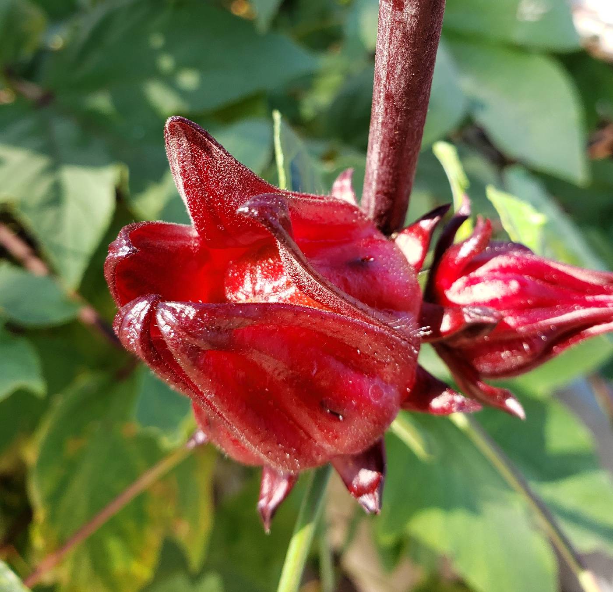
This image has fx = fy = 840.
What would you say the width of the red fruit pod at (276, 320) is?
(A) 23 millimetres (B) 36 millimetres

(B)

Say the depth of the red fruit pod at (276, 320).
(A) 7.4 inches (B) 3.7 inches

(B)

